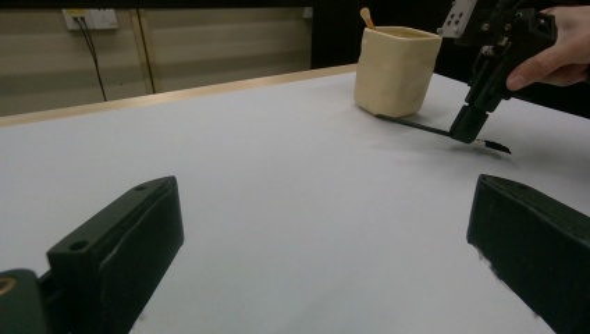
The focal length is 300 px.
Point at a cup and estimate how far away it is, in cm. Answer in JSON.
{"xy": [400, 49], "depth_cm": 36.7}
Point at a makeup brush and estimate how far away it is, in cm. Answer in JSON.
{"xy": [369, 21], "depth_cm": 40.0}
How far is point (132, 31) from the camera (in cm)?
127.5
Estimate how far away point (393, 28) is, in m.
0.437
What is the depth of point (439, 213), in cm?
26.6
